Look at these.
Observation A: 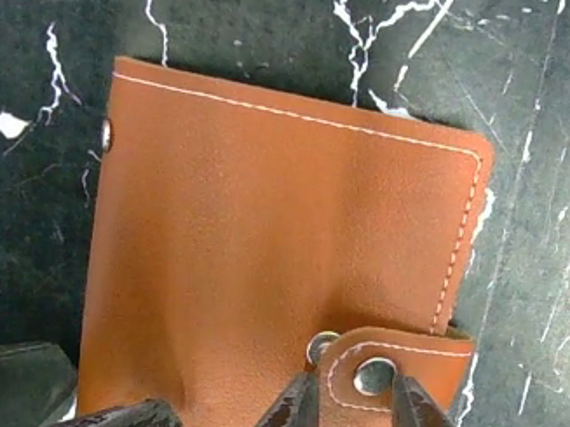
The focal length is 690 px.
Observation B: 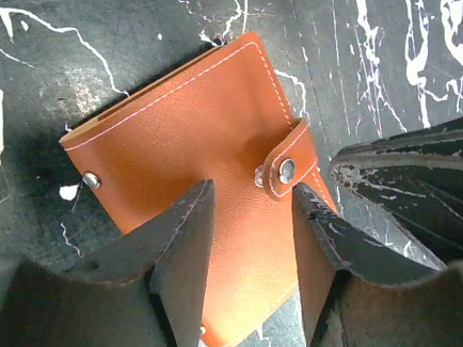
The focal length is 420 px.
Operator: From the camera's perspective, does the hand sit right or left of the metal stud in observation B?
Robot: right
